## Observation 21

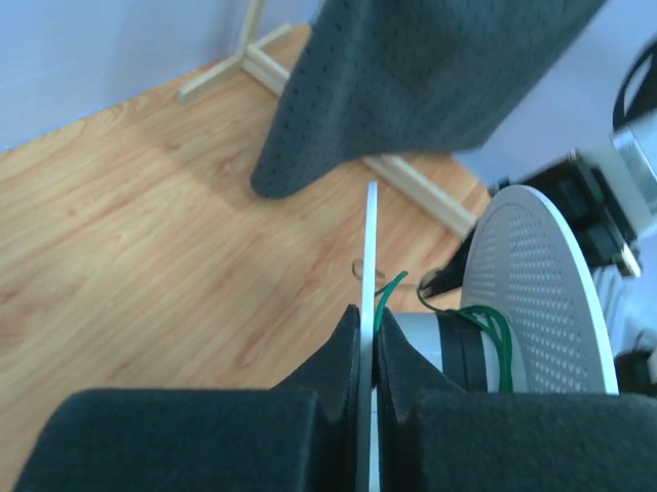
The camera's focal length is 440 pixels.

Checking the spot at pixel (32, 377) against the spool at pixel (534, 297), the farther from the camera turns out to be the spot at pixel (32, 377).
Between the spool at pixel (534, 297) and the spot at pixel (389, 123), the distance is 475 millimetres.
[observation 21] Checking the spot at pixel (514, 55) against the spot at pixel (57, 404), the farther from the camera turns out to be the spot at pixel (514, 55).
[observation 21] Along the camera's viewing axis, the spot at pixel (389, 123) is 590 millimetres out.
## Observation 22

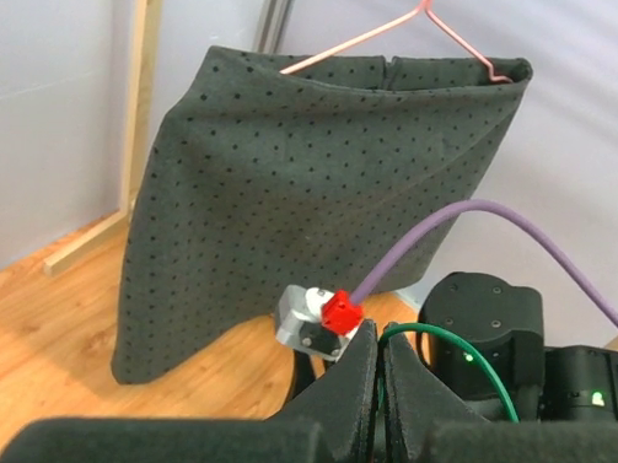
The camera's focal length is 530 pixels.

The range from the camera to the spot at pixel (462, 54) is 649 millimetres.
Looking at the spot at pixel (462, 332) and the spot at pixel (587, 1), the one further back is the spot at pixel (587, 1).
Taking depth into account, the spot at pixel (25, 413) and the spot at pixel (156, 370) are 135 millimetres apart.
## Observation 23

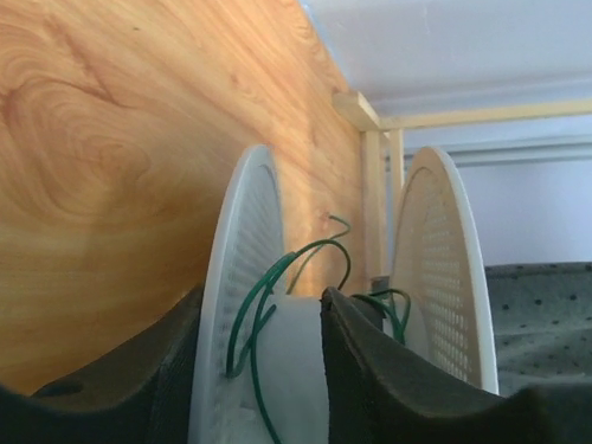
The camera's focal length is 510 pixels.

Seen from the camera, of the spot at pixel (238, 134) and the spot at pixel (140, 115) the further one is the spot at pixel (238, 134).
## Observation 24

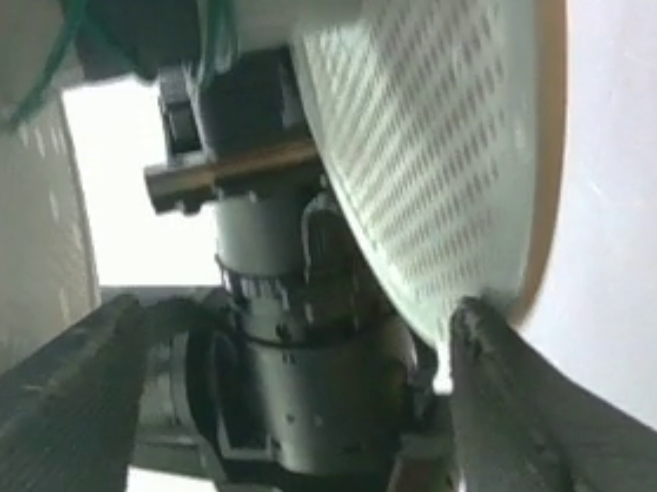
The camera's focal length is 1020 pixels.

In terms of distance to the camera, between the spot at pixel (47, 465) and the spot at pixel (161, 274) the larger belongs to the spot at pixel (161, 274).
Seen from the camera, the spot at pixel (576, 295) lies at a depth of 748 millimetres.
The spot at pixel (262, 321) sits 321 millimetres from the camera.
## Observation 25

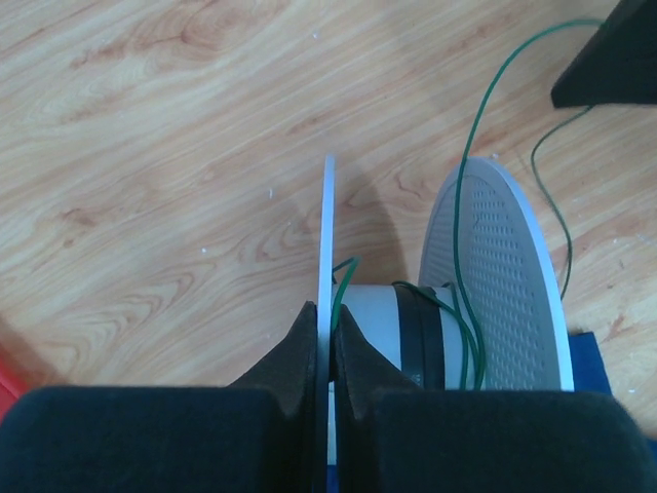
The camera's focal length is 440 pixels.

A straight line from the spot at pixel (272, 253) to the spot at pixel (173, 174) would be 95 millimetres long.
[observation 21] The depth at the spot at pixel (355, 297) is 591 millimetres.
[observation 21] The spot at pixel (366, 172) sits 711 millimetres from the camera.
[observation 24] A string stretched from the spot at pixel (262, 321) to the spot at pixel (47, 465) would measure 220 millimetres.
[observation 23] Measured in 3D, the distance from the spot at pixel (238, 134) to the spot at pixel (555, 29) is 310 millimetres.
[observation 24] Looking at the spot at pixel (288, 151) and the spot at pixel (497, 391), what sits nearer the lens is the spot at pixel (497, 391).
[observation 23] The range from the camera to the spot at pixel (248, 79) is 268 millimetres.
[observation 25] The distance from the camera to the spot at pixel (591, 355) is 302 millimetres.
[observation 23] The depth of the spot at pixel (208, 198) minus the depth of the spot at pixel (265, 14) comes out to -75 millimetres.
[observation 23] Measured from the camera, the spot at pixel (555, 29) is 420 millimetres away.
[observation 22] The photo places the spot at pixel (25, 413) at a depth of 582 millimetres.
